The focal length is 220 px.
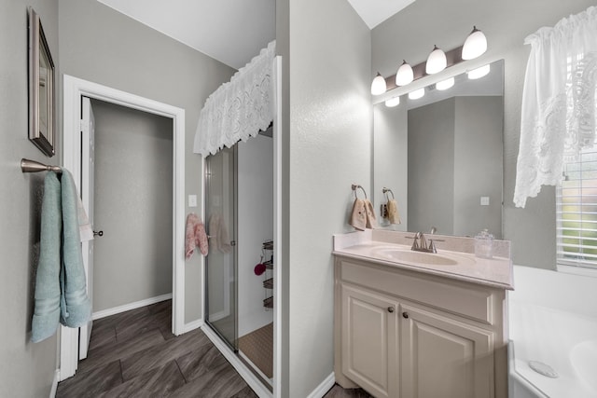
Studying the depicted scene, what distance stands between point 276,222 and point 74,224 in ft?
2.84

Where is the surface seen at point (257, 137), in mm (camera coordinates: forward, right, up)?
(1991, -366, 555)

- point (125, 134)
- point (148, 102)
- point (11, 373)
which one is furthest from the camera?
point (125, 134)

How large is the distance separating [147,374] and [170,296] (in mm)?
1343

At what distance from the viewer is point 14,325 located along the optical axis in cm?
73

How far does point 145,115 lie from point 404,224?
2989mm

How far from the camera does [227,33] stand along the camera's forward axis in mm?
1979

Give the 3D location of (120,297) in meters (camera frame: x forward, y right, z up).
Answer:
(2.44, -1.96, -1.09)

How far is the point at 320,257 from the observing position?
1390 millimetres

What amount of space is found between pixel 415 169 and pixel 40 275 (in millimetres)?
2097

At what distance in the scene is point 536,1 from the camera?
1186mm

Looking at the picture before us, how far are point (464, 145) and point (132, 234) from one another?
328cm

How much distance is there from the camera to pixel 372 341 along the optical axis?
1.28 m

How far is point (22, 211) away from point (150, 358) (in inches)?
58.9

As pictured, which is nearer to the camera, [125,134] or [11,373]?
[11,373]

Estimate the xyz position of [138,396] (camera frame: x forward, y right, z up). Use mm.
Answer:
(1382, -1000, -1237)

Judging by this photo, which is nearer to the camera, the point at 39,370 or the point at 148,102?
the point at 39,370

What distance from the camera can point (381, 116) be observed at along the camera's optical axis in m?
1.86

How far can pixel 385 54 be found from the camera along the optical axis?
1.82 metres

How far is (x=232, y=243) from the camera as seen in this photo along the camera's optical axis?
1.93 m

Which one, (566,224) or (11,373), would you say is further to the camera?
(566,224)

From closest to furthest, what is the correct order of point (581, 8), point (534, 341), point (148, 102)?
point (534, 341) → point (581, 8) → point (148, 102)

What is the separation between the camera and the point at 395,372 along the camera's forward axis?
3.88 feet
